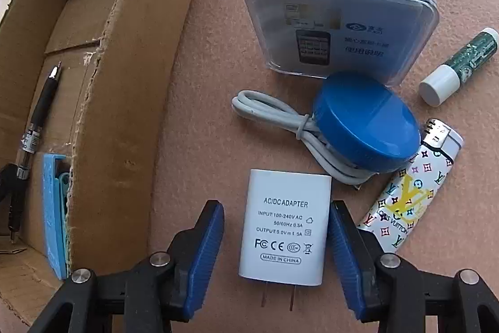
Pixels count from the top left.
Jaw opening for the white charger?
roughly 3.3 centimetres
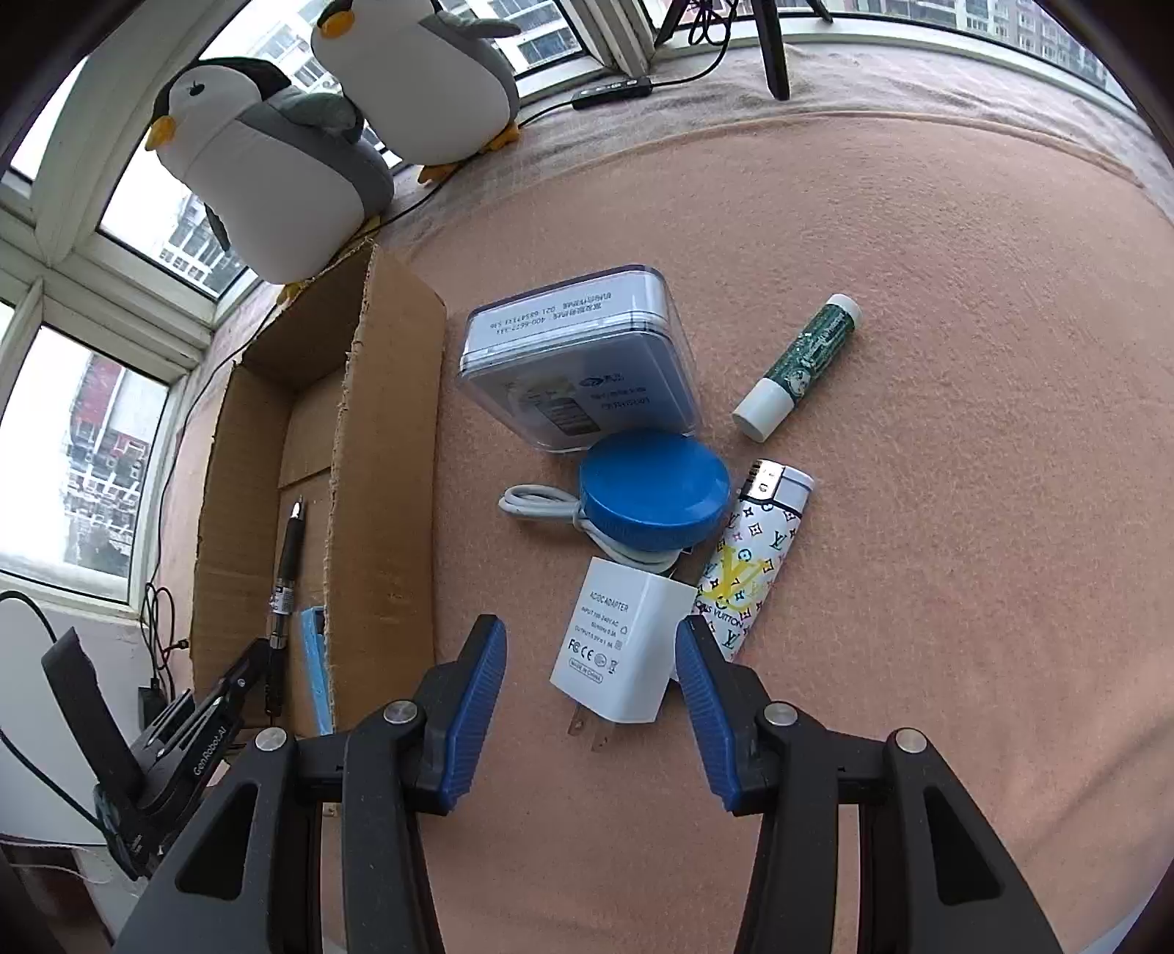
Jaw opening for the blue round lid?
roughly 4.8 centimetres
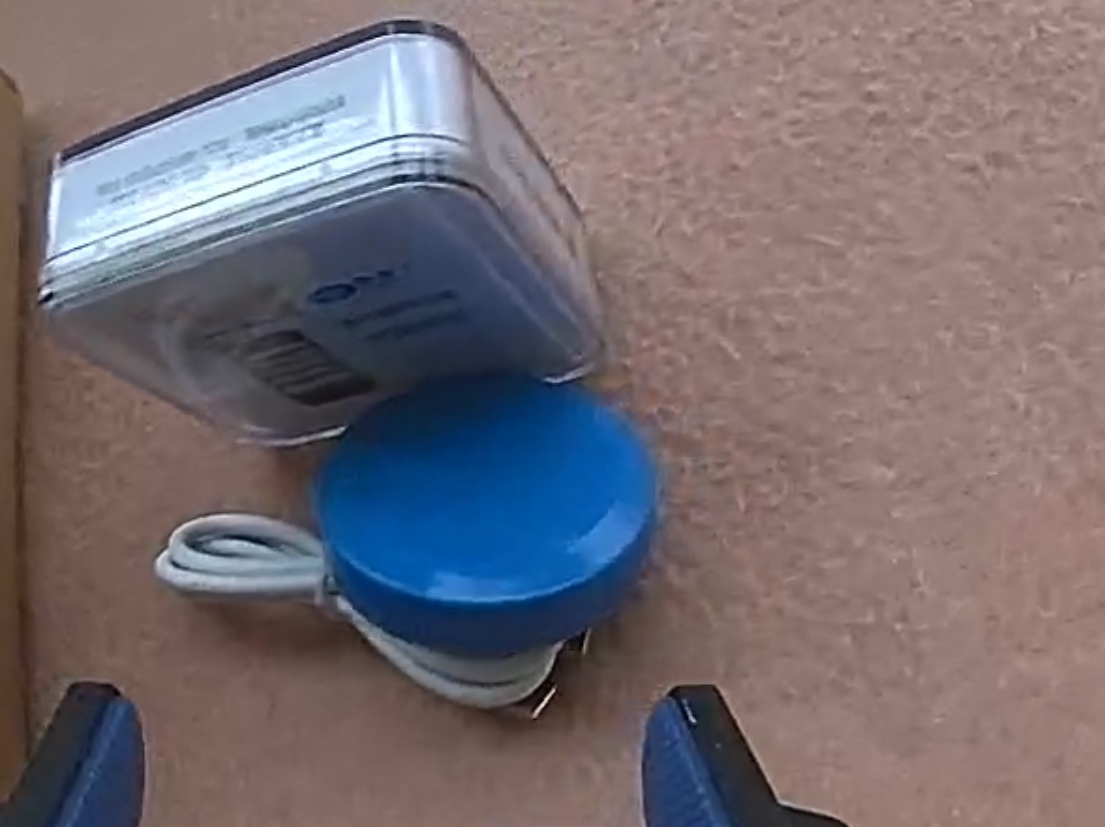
Jaw opening for the blue disc?
roughly 4.8 centimetres
